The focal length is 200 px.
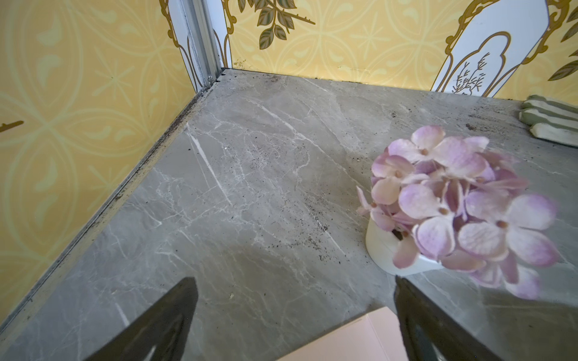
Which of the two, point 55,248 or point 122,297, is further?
point 55,248

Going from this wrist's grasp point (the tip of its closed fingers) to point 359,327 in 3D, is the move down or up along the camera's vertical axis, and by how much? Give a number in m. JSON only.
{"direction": "down", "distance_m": 0.056}

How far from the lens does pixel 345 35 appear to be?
378 millimetres

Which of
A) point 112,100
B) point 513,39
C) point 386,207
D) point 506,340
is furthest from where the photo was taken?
point 513,39

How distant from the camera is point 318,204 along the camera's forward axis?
0.219 m

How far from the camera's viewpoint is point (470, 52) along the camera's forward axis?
365mm

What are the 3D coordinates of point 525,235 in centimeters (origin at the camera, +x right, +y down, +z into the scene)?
(10.8, 2.6, 9.3)

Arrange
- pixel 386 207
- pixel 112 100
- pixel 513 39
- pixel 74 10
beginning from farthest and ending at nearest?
pixel 513 39
pixel 112 100
pixel 74 10
pixel 386 207

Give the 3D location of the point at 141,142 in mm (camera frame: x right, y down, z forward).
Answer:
(-225, -45, 304)

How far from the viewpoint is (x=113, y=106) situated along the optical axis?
0.258m

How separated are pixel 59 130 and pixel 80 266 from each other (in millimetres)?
133

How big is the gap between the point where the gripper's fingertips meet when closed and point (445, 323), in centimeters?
5.8

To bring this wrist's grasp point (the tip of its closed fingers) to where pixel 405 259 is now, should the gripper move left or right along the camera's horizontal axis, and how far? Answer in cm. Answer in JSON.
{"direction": "right", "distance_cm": 6.1}

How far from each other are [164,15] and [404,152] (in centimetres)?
40.4

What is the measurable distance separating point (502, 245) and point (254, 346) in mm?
158

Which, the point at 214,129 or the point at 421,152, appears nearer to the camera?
the point at 421,152

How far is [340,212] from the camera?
21.3 centimetres

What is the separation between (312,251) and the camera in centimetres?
18.7

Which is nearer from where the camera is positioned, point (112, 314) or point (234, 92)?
point (112, 314)

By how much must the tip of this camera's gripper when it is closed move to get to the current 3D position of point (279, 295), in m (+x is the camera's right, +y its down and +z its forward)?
(-0.009, 0.042, 0.068)

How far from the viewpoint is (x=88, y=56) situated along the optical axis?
225mm

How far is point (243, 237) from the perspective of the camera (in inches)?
7.63

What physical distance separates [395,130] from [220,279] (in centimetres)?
29.4

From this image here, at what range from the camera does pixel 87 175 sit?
0.235 metres

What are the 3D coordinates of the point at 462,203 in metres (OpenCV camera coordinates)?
(0.085, 0.013, 0.100)

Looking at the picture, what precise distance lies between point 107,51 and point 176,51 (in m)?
0.129

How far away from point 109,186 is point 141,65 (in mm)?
166
